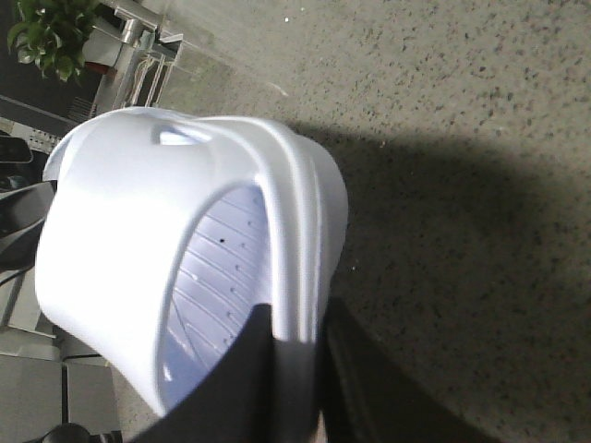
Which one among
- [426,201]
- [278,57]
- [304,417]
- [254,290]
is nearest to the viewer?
[304,417]

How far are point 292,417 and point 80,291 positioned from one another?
0.103 m

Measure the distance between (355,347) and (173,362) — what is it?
9.8cm

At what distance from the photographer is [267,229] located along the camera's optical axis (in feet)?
0.570

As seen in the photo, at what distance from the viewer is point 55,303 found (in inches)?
6.83

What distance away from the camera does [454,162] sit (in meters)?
0.206

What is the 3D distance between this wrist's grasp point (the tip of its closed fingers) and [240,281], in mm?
66

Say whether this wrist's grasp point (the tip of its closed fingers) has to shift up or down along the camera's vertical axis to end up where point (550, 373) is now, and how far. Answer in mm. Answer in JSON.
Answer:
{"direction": "down", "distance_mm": 20}

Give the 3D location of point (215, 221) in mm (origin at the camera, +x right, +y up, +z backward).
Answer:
(-35, -4, -187)

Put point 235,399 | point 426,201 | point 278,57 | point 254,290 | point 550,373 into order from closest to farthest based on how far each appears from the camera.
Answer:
1. point 235,399
2. point 550,373
3. point 254,290
4. point 426,201
5. point 278,57

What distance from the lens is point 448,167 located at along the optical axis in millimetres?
208

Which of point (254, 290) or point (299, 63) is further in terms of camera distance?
point (299, 63)

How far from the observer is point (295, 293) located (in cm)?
9.9

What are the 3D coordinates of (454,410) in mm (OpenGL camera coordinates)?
(58, -74, -171)

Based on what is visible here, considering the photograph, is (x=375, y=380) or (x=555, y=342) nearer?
(x=375, y=380)

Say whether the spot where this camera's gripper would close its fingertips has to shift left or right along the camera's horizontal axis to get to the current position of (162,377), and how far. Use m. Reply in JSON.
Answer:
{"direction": "left", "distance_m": 0.042}

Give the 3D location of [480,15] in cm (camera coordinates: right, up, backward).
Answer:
(8.7, 9.5, -22.0)

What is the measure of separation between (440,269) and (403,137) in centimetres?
7.8

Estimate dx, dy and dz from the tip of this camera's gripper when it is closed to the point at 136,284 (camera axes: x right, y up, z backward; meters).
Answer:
(-0.052, 0.009, -0.025)

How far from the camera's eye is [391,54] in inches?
10.64

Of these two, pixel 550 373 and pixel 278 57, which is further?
pixel 278 57

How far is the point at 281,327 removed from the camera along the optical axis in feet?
0.316

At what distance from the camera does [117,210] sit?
15.4cm

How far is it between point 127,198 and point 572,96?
16.5 cm

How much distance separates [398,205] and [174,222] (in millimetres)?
125

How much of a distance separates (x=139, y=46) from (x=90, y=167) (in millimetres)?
963

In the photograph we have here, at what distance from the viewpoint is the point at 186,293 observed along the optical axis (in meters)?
0.184
